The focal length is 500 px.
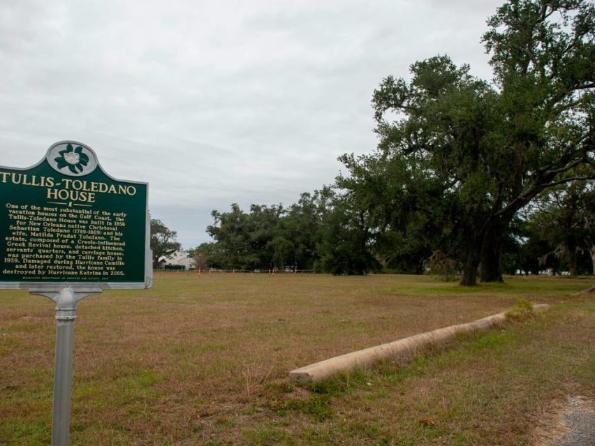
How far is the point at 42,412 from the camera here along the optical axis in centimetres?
512

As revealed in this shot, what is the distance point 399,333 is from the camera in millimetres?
10031

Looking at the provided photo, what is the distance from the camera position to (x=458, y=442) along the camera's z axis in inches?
176

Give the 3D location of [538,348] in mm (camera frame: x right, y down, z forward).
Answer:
(4218, 2198, 8805)

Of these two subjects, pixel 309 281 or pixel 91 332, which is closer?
pixel 91 332

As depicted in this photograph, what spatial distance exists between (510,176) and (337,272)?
39.7 m

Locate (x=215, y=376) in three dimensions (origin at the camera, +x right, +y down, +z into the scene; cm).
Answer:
(-107, 200, 648)

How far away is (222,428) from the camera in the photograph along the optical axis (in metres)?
4.69

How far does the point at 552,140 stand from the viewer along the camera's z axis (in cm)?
2164

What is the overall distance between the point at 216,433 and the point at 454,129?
22.3 meters

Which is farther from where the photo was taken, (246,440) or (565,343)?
(565,343)

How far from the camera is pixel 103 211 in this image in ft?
15.4

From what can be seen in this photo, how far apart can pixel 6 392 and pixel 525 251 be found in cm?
6599

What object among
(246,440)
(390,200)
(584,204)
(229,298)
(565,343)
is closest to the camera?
(246,440)

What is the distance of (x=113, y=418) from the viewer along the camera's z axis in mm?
4909

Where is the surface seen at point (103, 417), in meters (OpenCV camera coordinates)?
(-1.93, 1.94, 4.95)

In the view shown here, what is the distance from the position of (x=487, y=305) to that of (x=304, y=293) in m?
8.92

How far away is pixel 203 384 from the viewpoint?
19.9 feet

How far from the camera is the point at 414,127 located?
26.8m

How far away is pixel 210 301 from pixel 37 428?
44.8 ft

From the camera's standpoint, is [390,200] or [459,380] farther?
[390,200]

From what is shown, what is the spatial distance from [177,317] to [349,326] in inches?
187

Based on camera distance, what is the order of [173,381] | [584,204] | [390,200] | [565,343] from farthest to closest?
[584,204] → [390,200] → [565,343] → [173,381]
